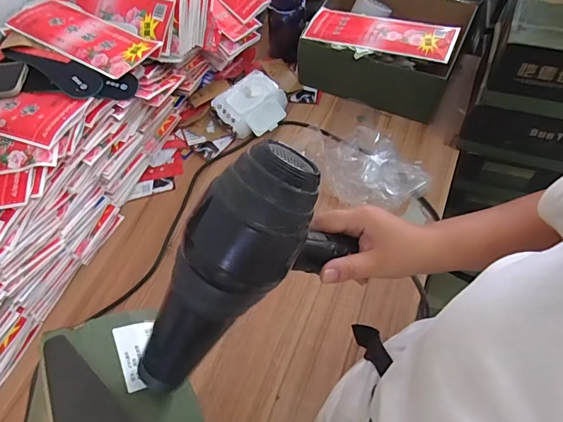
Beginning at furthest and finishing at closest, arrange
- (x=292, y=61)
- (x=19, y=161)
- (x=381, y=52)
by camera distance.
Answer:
(x=292, y=61)
(x=381, y=52)
(x=19, y=161)

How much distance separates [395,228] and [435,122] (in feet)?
2.08

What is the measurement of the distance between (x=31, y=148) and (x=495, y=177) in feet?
2.92

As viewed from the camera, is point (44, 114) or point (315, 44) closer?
point (44, 114)

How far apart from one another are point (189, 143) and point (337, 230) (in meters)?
0.61

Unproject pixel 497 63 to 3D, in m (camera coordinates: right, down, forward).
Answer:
(0.354, -0.243, 0.678)

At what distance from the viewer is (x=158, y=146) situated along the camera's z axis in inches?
34.25

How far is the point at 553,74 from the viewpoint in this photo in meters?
0.66

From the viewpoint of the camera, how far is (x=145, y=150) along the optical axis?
83.8 centimetres

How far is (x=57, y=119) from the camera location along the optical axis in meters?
0.63

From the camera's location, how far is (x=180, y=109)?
90.4 cm

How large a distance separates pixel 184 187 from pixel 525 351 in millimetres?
726

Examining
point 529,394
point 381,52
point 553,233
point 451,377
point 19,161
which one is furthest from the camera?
point 381,52

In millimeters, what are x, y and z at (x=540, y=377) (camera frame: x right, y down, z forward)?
(133, 85, 215)

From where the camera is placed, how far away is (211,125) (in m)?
0.92

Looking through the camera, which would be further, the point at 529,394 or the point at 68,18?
the point at 68,18

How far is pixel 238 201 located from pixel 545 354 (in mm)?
195

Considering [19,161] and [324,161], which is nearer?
[19,161]

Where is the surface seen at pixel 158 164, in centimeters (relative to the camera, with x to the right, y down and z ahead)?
(-27.3, -10.3, 88.2)

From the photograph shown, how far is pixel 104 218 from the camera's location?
2.567 feet

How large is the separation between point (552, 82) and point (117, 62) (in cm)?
71.9

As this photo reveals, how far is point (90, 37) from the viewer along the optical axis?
726 millimetres

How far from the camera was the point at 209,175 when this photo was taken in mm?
862
